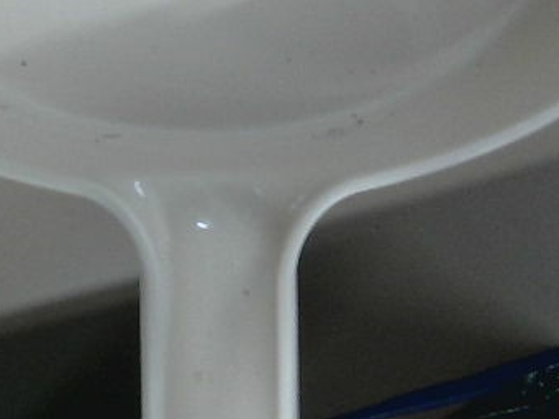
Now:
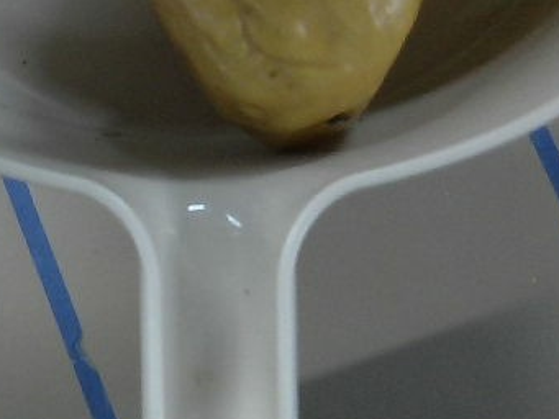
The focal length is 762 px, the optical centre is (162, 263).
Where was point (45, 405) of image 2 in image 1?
[83, 215]
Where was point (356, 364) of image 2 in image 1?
[491, 181]
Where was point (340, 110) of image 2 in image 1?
moved
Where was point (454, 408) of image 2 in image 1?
out of view
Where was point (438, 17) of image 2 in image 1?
out of view
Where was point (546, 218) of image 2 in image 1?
out of view
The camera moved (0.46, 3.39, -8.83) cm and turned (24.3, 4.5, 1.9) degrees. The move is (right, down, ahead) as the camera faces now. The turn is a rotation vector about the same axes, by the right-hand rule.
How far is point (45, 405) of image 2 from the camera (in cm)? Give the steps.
In image 1: (83, 215)
Lens distortion: small
Corrected for the turn = (83, 215) rotated by (-24.3, -4.5, -1.9) degrees = (17, 557)
Disparity in y = 557 - 405 = 152 px
Pixels from centre = 557 - 263 = 294 px
Depth = (focal length * move down - pixels from centre * move ahead) / disparity = (762 * 3.39 - 294 * (-8.83)) / 152 = (2583.18 - (-2596.02)) / 152 = 5179.2 / 152 = 34.1 cm
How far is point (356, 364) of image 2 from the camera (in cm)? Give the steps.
In image 1: (491, 181)
Lens distortion: small
Corrected for the turn = (491, 181) rotated by (-24.3, -4.5, -1.9) degrees = (436, 500)
Disparity in y = 500 - 364 = 136 px
Pixels from centre = 500 - 263 = 237 px
Depth = (focal length * move down - pixels from centre * move ahead) / disparity = (762 * 3.39 - 237 * (-8.83)) / 136 = (2583.18 - (-2092.71)) / 136 = 4675.89 / 136 = 34.4 cm
